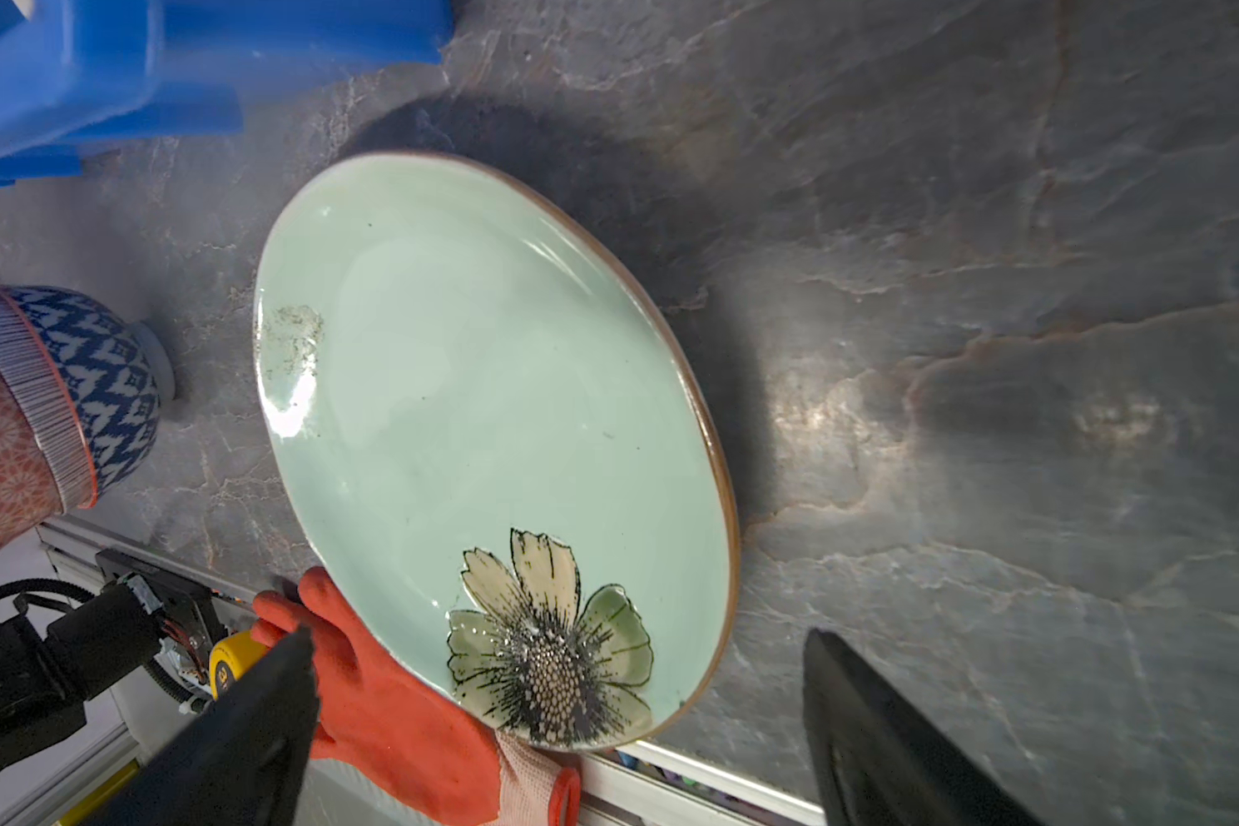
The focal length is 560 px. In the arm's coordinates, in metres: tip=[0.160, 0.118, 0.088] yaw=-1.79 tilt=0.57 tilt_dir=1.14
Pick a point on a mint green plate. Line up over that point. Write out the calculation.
Mint green plate: pixel (496, 448)
Spot straight below the gripper: (679, 480)
Error right in the image ≈ -0.067 m
Error up in the image ≈ -0.017 m, ignoring height (the point only appears above the landing spot because of the viewpoint)
Image right, in the arm's axes = (cos(yaw), sin(yaw)) = (cos(-1.79), sin(-1.79)) = (-0.217, -0.976)
Image up, in the arm's axes = (-sin(yaw), cos(yaw)) = (0.976, -0.217)
Move = error right * image right + error up * image up = -0.067 * (-0.217, -0.976) + (-0.017) * (0.976, -0.217) = (-0.002, 0.069) m
New position = tip + move = (0.160, 0.118) + (-0.002, 0.069) = (0.158, 0.187) m
Length of the move = sqrt((-0.002)^2 + 0.069^2) = 0.069 m
Lined up to begin with (within 0.02 m)? 0.069 >= 0.02, so no
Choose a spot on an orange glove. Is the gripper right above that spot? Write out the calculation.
Orange glove: pixel (458, 770)
Spot straight below the gripper: (679, 480)
Error right in the image ≈ -0.102 m
Error up in the image ≈ -0.197 m
Image right, in the arm's axes = (cos(yaw), sin(yaw)) = (cos(-1.79), sin(-1.79)) = (-0.217, -0.976)
Image up, in the arm's axes = (-sin(yaw), cos(yaw)) = (0.976, -0.217)
Move = error right * image right + error up * image up = -0.102 * (-0.217, -0.976) + (-0.197) * (0.976, -0.217) = (-0.170, 0.142) m
New position = tip + move = (0.160, 0.118) + (-0.170, 0.142) = (-0.010, 0.260) m
Length of the move = sqrt((-0.170)^2 + 0.142^2) = 0.222 m
Lined up (within 0.02 m)? 0.222 >= 0.02, so no
